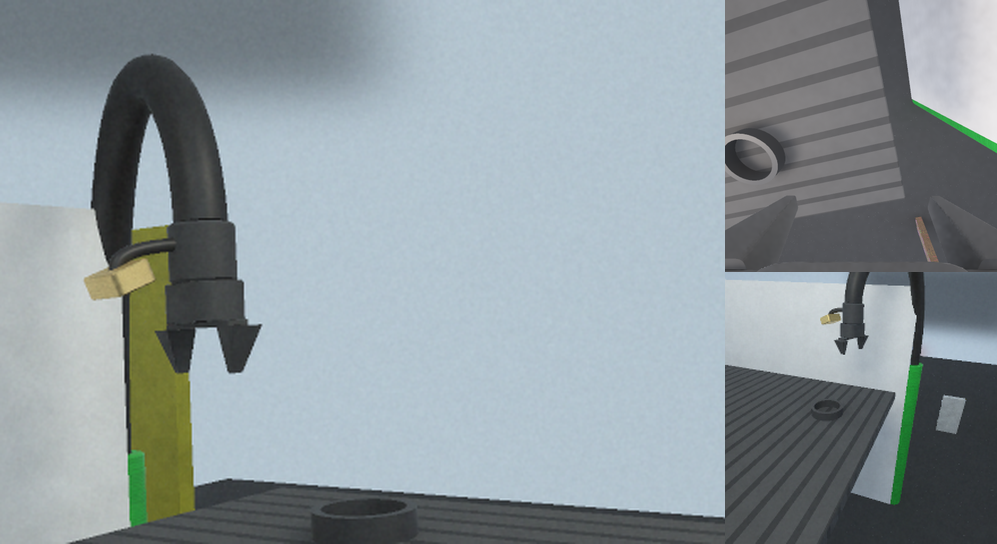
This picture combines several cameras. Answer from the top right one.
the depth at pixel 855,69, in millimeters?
That's 204 mm.
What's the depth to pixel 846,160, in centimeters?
The depth is 26.1 cm.
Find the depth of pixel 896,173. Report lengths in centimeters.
The depth is 26.9 cm.
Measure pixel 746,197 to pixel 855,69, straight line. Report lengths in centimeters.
32.2 cm
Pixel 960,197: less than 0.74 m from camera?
no
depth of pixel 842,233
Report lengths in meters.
1.721 m from the camera.
